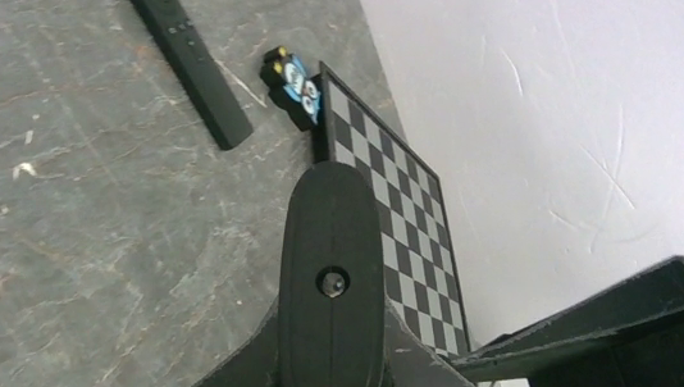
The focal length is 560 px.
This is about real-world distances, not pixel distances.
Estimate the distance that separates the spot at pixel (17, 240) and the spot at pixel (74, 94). 9.6 centimetres
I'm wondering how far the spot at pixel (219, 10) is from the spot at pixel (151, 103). 14.5 centimetres
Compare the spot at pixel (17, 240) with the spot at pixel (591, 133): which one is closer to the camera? the spot at pixel (17, 240)
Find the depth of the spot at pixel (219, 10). 47.4 centimetres
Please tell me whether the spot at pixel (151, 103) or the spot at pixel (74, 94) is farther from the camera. the spot at pixel (151, 103)
